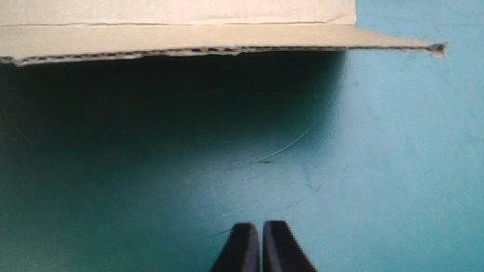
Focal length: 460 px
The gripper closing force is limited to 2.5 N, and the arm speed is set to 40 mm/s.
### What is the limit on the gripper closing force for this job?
2.5 N

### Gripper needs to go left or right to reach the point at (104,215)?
Left

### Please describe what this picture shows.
The picture shows a scuffed teal surface with a piece of brown cardboard across the top, its shadow below it, and dark gripper tips at the bottom edge.

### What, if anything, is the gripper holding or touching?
The gripper does not appear to be holding anything.

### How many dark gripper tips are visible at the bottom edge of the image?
Two tips

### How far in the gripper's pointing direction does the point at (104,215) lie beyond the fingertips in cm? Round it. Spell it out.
Seven centimetres

